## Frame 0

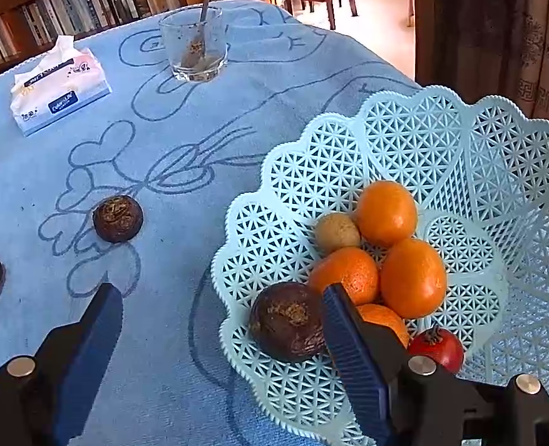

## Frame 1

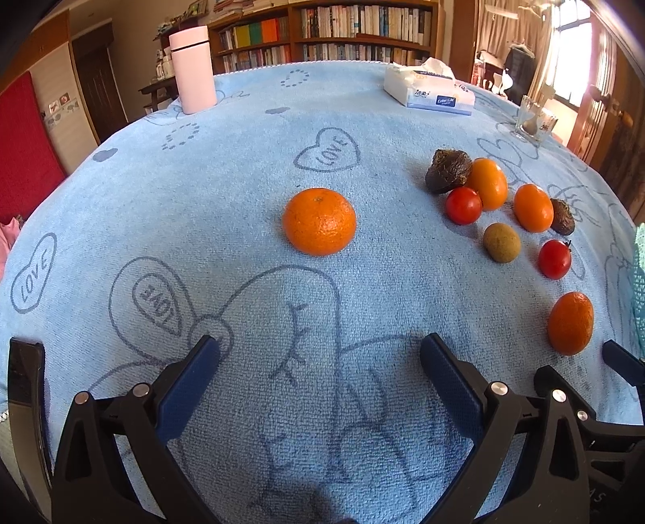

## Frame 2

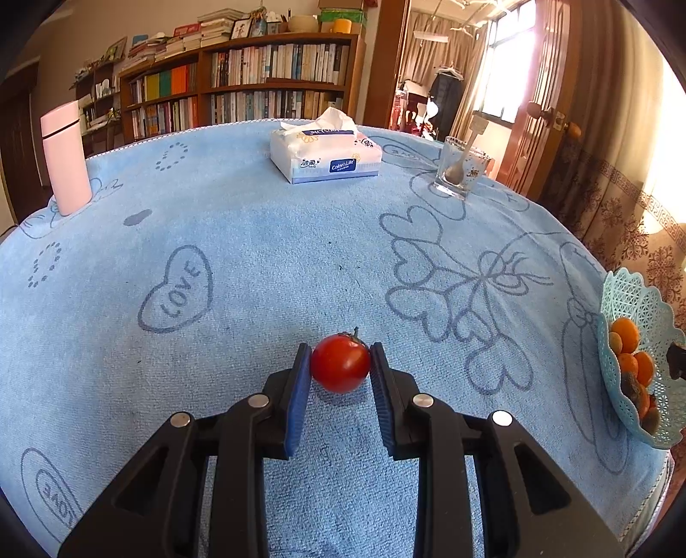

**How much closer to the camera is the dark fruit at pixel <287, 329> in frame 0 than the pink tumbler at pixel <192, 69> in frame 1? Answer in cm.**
8.9 centimeters

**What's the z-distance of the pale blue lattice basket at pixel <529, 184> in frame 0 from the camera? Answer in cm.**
19.3 centimeters

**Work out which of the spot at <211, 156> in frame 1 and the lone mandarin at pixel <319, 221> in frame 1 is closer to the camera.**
The lone mandarin at pixel <319, 221> in frame 1

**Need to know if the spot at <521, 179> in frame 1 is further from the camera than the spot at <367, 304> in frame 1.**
Yep

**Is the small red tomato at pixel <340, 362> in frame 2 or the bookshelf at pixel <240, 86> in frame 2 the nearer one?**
The small red tomato

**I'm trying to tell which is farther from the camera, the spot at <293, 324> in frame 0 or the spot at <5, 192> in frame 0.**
The spot at <5, 192> in frame 0

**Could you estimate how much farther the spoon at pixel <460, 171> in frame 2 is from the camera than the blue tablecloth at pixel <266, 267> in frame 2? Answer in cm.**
12.4 centimeters

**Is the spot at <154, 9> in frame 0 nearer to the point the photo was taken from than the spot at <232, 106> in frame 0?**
Nope

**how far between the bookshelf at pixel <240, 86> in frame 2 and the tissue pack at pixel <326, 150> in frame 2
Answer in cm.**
118.1 centimeters

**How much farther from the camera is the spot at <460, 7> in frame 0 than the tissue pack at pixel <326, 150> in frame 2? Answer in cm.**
55.1 centimeters

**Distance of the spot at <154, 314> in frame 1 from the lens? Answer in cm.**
11.5 centimeters

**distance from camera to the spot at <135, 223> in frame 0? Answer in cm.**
26.5 centimeters

